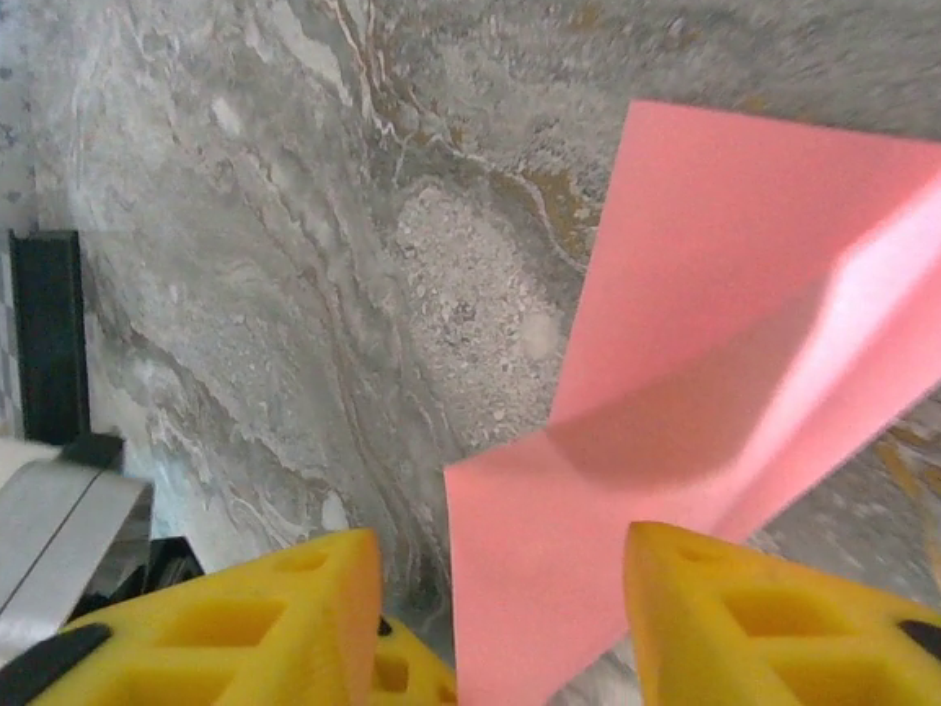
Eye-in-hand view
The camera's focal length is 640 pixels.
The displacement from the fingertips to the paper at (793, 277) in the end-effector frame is 5.2 centimetres to the right, 2.9 centimetres up and 3.6 centimetres forward.
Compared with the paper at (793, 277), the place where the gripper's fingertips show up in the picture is lower.
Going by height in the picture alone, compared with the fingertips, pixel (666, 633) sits lower.
